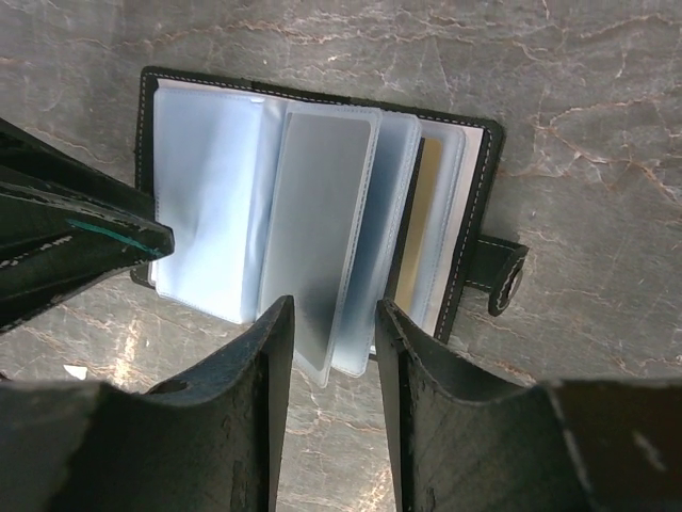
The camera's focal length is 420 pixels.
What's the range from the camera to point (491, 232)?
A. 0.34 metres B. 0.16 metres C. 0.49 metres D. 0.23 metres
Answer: B. 0.16 metres
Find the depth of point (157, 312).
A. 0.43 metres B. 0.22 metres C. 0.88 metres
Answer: B. 0.22 metres
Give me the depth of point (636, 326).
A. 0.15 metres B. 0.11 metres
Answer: A. 0.15 metres
